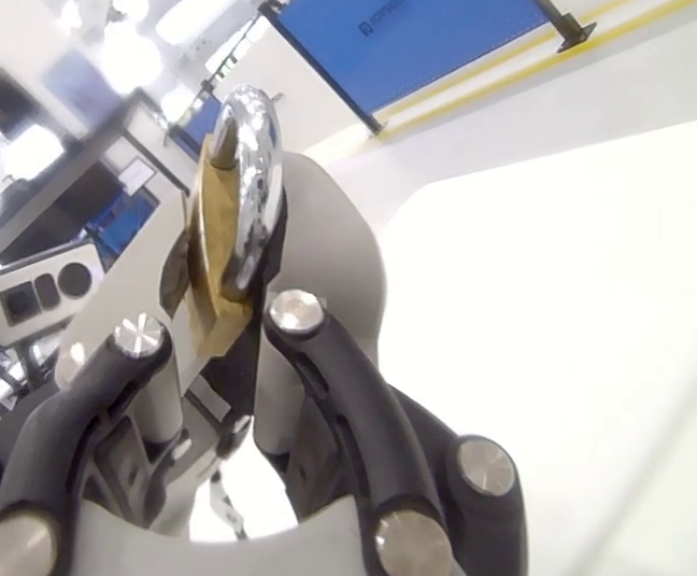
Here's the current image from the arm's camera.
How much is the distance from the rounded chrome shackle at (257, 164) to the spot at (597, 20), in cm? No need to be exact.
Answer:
Roughly 263 centimeters.
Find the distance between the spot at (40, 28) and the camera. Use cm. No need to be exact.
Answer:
Roughly 221 centimeters.
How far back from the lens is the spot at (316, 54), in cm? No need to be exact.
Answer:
Roughly 314 centimeters.
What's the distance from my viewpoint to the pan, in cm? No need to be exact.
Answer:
Not in the image.
